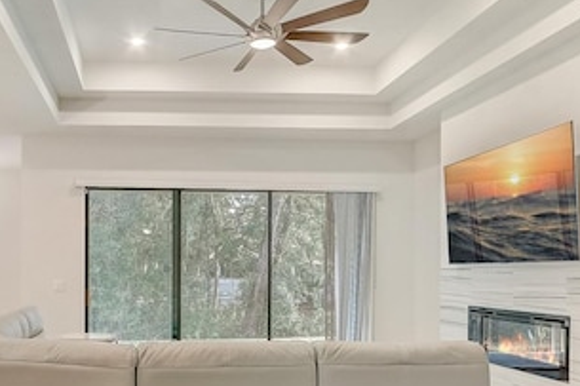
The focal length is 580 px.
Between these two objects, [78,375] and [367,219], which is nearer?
[78,375]

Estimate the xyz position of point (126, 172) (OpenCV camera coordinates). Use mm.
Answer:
(-1835, -237, 6369)

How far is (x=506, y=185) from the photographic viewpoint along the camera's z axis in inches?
196

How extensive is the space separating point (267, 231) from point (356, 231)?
1061 millimetres

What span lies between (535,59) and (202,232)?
3.56 metres

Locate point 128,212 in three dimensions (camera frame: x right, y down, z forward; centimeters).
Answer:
(-186, 21, 650)

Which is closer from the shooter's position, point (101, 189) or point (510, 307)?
point (510, 307)

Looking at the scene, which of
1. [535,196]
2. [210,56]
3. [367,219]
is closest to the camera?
[535,196]

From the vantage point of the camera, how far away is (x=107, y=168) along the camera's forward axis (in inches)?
250

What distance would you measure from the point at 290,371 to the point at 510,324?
3.20m

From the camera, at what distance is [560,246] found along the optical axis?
4.44 meters

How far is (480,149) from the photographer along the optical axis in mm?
5653

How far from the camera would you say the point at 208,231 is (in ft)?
22.2

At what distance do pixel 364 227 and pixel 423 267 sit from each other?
2.61 ft

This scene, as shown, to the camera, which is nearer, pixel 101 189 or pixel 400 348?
pixel 400 348

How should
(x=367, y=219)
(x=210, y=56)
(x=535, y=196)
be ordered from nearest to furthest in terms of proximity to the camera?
(x=535, y=196), (x=210, y=56), (x=367, y=219)

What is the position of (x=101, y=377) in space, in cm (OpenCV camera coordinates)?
(-77, 76, 225)

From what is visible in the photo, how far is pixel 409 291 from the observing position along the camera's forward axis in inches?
284

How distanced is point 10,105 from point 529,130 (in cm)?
437

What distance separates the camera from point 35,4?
382 centimetres

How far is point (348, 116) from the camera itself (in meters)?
6.74

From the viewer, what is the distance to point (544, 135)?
4.63 metres

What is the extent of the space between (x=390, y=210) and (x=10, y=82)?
449 cm
